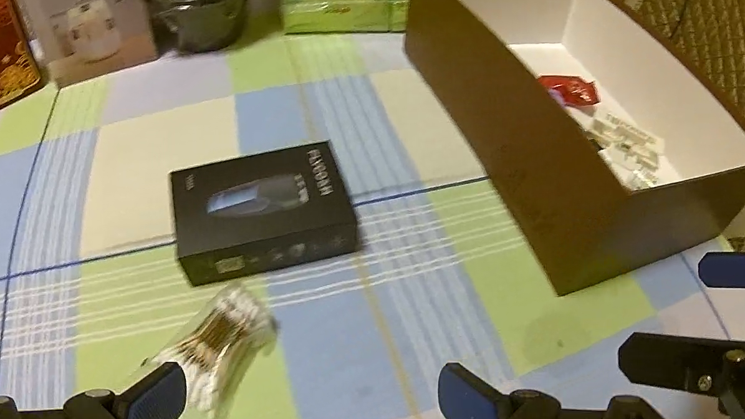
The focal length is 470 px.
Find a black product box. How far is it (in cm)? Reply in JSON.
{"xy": [265, 216], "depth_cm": 31.5}
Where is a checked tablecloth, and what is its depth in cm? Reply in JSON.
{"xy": [335, 122], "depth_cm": 43.2}
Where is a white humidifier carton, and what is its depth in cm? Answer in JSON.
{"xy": [89, 0], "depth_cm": 41.4}
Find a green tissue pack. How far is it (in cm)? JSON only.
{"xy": [345, 0], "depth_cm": 48.8}
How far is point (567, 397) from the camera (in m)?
0.273
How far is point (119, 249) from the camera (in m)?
0.354
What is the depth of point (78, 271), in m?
0.342
